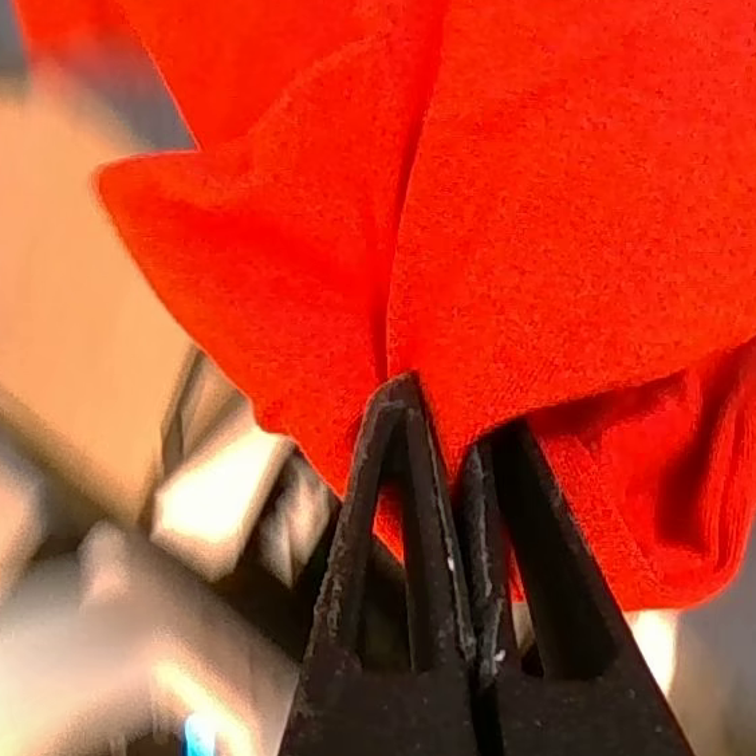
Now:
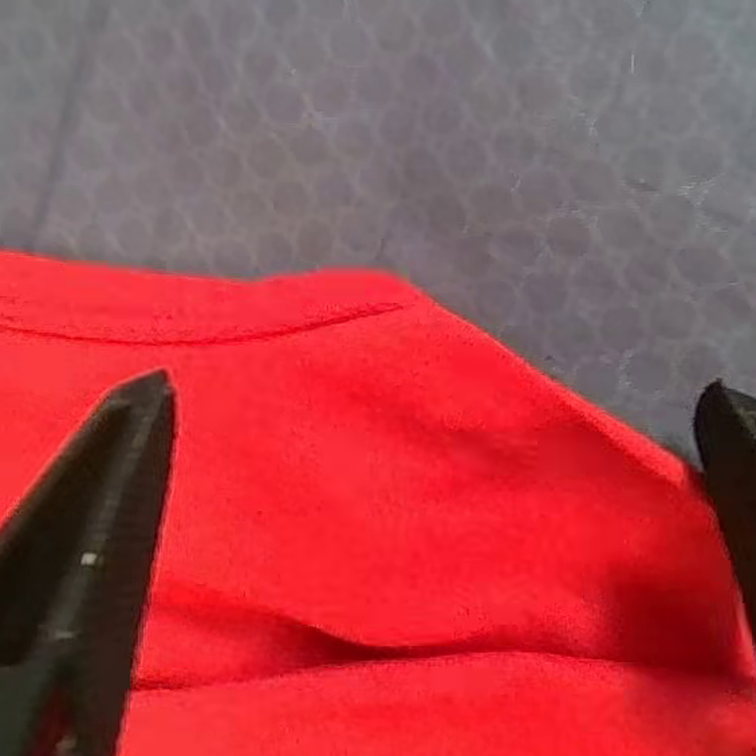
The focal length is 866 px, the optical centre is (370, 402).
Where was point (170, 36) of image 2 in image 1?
out of view
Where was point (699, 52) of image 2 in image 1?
out of view
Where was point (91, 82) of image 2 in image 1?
out of view
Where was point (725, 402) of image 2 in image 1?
on the gripper
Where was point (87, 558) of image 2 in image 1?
on the gripper
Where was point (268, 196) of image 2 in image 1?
out of view
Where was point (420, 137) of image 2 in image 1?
out of view
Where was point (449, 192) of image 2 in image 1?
out of view
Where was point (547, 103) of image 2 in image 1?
out of view
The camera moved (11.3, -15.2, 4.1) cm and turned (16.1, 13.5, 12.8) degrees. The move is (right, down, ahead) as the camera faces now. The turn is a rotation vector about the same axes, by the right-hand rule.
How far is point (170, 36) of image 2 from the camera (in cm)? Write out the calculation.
Same point in image 1: out of view, so can't triangulate
Depth by eye ≈ 14.6 cm
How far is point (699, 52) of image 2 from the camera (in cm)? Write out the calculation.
Same point in image 1: out of view, so can't triangulate
Depth by eye ≈ 12.7 cm
